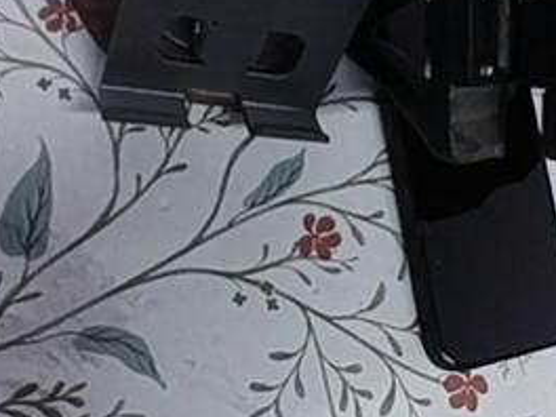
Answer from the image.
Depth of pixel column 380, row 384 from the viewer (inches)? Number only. 8.7
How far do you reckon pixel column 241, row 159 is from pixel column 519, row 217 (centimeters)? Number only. 10.9
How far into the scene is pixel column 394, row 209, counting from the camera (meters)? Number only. 0.239
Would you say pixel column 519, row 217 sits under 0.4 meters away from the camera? yes
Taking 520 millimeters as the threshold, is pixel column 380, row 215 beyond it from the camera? no
